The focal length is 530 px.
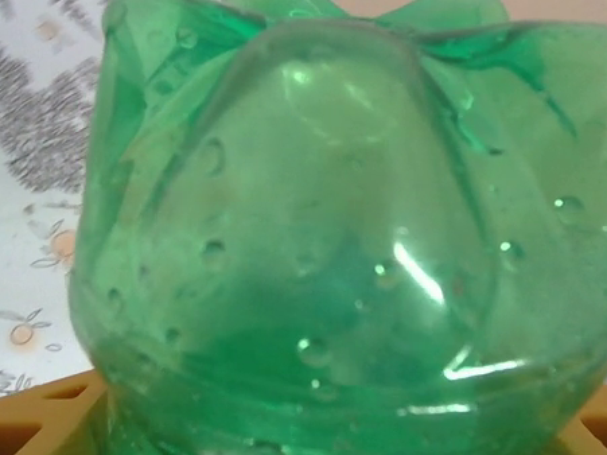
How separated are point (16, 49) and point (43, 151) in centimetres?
4.9

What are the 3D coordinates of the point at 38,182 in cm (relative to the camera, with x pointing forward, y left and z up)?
(23.3, 11.9, 2.0)

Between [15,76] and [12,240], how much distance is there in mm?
75

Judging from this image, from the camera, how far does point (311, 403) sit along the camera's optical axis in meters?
0.060

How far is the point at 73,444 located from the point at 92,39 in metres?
0.239

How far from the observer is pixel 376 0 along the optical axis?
1.053ft

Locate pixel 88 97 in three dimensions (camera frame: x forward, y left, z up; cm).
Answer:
(25.5, 10.6, 6.4)

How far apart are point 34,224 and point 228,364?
0.201 metres

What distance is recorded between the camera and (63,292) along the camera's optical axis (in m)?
0.235

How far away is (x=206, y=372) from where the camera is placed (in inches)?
2.44

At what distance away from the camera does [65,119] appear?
246mm

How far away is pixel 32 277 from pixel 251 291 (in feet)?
0.649

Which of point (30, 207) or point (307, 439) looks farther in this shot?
point (30, 207)

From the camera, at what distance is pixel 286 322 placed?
0.204 ft

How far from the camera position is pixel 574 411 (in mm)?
72

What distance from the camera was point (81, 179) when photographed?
24.7cm

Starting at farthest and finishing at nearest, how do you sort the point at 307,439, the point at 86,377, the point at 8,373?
the point at 8,373, the point at 86,377, the point at 307,439

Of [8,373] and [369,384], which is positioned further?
[8,373]

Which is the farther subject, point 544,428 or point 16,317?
point 16,317

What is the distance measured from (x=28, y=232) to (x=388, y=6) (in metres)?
0.234

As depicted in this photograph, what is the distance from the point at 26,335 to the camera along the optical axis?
0.728 ft

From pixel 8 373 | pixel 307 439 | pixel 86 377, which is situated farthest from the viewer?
pixel 8 373

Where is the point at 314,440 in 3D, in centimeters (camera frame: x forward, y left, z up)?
(5.9, -0.1, -2.3)
